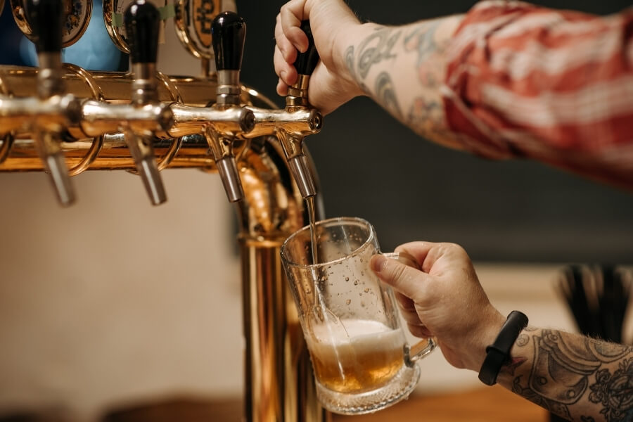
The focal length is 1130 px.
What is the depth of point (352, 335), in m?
0.893
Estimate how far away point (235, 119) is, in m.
0.823
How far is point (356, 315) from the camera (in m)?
0.899
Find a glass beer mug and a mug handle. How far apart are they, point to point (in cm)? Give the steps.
Glass beer mug: at (350, 317), depth ~ 89.7 cm
Mug handle: at (423, 343), depth ~ 93.7 cm
Gap in the image plane ~ 6.7 cm
Depth gap = 93.7 - 89.7 = 4.0 cm
Total distance = sqrt(gap in the image plane**2 + depth gap**2) = sqrt(6.7**2 + 4.0**2) = 7.8 cm
